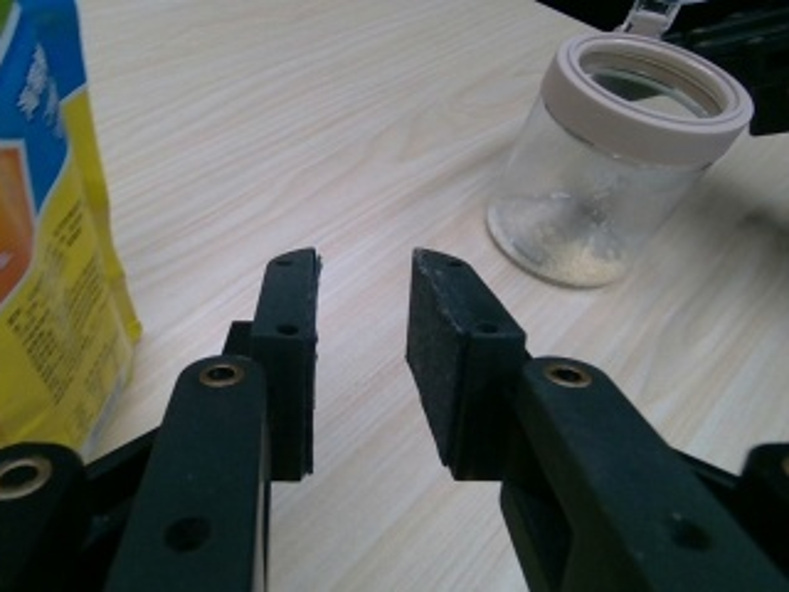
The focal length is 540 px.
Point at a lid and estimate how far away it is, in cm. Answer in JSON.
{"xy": [652, 129], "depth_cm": 20.0}
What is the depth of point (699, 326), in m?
0.26
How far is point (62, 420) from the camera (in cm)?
14.8
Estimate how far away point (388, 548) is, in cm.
18.1
